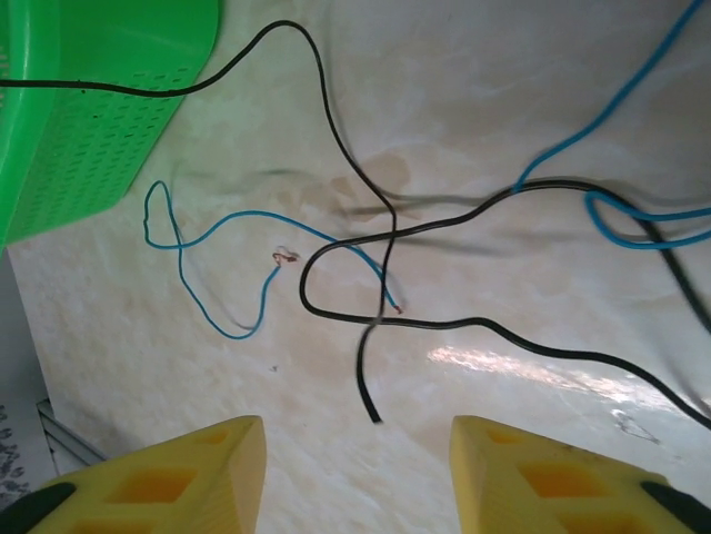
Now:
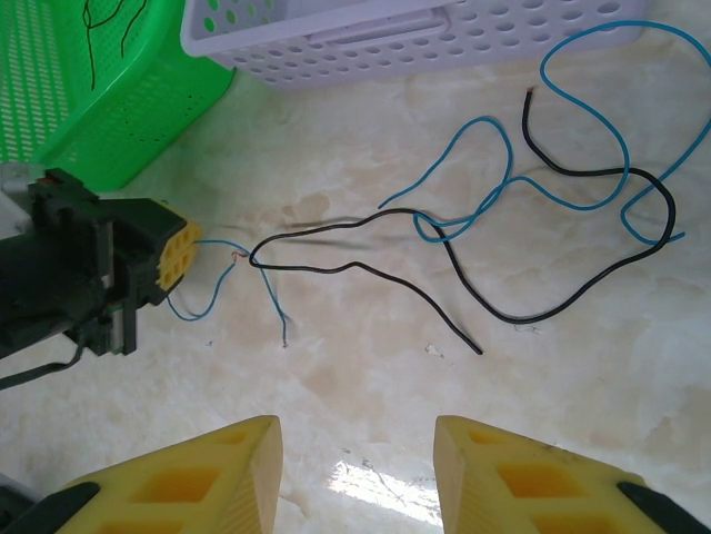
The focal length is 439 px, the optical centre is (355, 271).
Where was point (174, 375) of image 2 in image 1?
[243, 399]
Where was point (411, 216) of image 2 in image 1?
[580, 195]
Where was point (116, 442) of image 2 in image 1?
hidden
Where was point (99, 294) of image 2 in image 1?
moved
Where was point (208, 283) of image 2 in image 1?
[250, 290]
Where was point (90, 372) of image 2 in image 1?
[154, 380]
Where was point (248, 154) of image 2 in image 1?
[257, 91]
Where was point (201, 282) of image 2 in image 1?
[241, 288]
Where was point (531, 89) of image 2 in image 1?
out of view
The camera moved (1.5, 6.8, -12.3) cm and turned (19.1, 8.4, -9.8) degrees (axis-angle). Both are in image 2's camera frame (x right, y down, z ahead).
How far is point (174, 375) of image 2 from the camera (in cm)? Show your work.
In image 1: (243, 399)
Lens distortion: small
Corrected for the turn = (243, 399) rotated by (-19.1, -8.4, 9.8) degrees = (104, 562)
Disparity in y = 562 - 375 = 187 px
Pixels from centre = 562 - 271 = 291 px
Depth = (focal length * move down - pixels from centre * move ahead) / disparity = (439 * 6.8 - 291 * (-12.3)) / 187 = (2985.2 - (-3579.3)) / 187 = 6564.5 / 187 = 35.1 cm
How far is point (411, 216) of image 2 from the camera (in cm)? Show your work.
In image 1: (580, 195)
Lens distortion: small
Corrected for the turn = (580, 195) rotated by (-19.1, -8.4, 9.8) degrees = (503, 375)
Disparity in y = 375 - 216 = 159 px
Pixels from centre = 375 - 271 = 104 px
Depth = (focal length * move down - pixels from centre * move ahead) / disparity = (439 * 6.8 - 104 * (-12.3)) / 159 = (2985.2 - (-1279.2)) / 159 = 4264.4 / 159 = 26.8 cm
